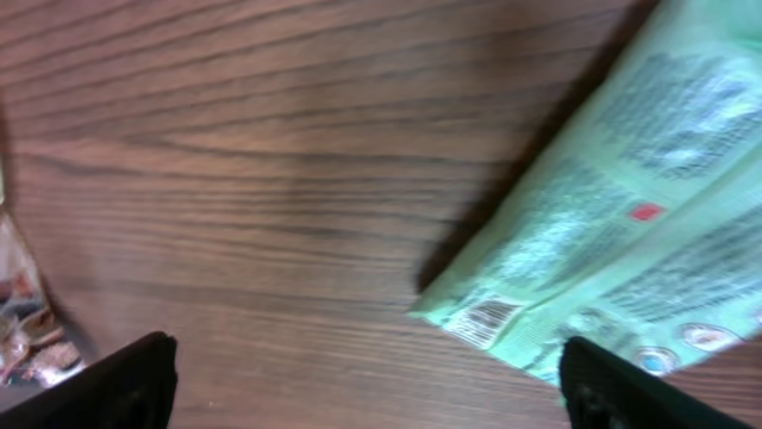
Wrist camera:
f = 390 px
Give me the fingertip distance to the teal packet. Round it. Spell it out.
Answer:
three inches
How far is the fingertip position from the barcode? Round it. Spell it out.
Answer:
two inches
